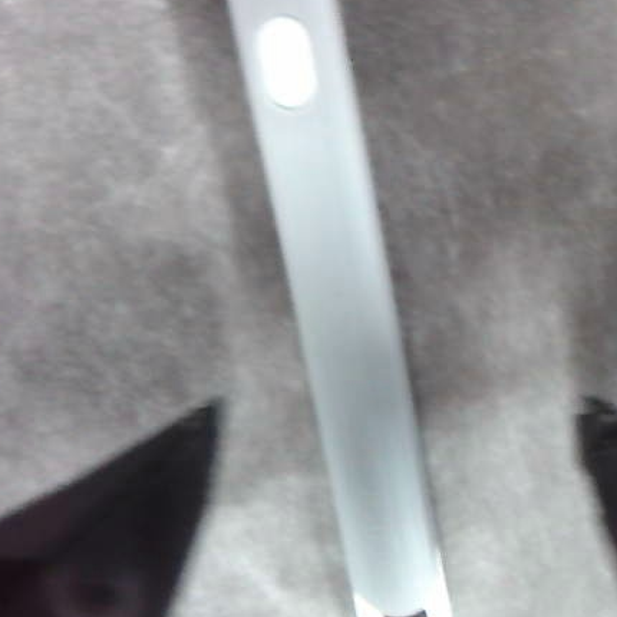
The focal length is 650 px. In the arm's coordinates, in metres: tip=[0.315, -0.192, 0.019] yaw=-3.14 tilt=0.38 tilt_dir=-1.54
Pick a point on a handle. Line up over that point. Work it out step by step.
Handle: at (340, 319)
Spot straight below the gripper: (400, 421)
Gap right in the image ≈ -0.011 m
Gap up in the image ≈ 0.021 m
Image right, in the arm's axes = (cos(yaw), sin(yaw)) = (cos(-3.14), sin(-3.14)) = (-1.000, -0.002)
Image up, in the arm's axes = (-sin(yaw), cos(yaw)) = (0.002, -1.000)
Move = gap right * image right + gap up * image up = -0.011 * (-1.000, -0.002) + 0.021 * (0.002, -1.000) = (0.011, -0.021) m
Target = tip + move = (0.315, -0.192) + (0.011, -0.021) = (0.326, -0.213) m
Length of the move = sqrt(0.011^2 + (-0.021)^2) = 0.024 m
Already lined up (within 0.02 m)? 0.024 >= 0.02, so no
